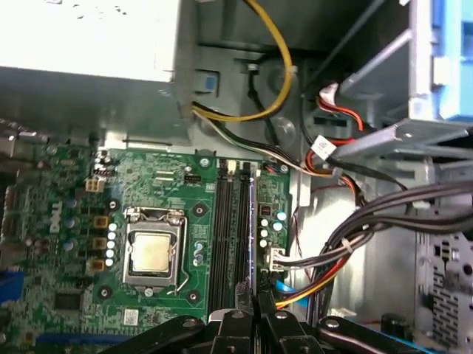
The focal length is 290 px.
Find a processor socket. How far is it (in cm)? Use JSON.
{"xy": [157, 231], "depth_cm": 25.1}
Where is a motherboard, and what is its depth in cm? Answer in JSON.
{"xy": [137, 239], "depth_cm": 24.7}
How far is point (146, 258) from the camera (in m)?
0.247
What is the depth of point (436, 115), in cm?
13.0
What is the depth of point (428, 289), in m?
0.288
